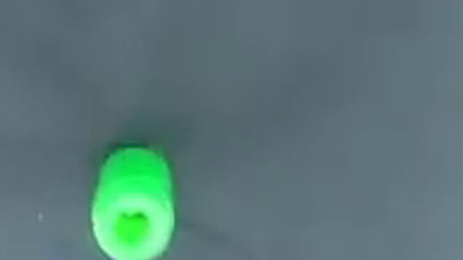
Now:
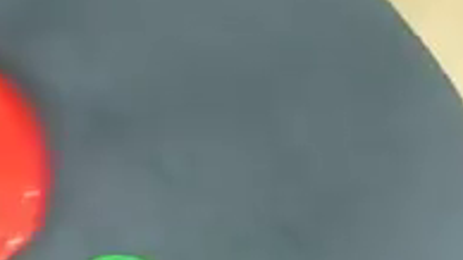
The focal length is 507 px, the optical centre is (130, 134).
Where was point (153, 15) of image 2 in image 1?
out of view
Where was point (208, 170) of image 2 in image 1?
[4, 161]
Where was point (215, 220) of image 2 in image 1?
[50, 244]
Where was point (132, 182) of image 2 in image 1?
out of view
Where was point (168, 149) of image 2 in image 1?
out of view
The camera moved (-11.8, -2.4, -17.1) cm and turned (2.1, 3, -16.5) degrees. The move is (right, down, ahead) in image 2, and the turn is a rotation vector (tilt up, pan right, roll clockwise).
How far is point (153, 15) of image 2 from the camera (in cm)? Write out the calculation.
Same point in image 1: out of view, so can't triangulate
Estimated depth: about 35.2 cm
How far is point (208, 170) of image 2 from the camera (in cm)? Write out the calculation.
Same point in image 1: (4, 161)
Lens distortion: small
Corrected for the turn = (4, 161) rotated by (-2.1, -3, 16.5) degrees = (-30, 139)
Disparity in x = -30 - 208 = -238 px
Pixels from centre = -30 - 130 = -160 px
Depth = (focal length * move right - pixels from centre * move ahead) / disparity = (507 * (-11.8) - (-160) * (-17.1)) / (-238) = (-5982.6 - 2736) / (-238) = -8718.6 / (-238) = 36.6 cm
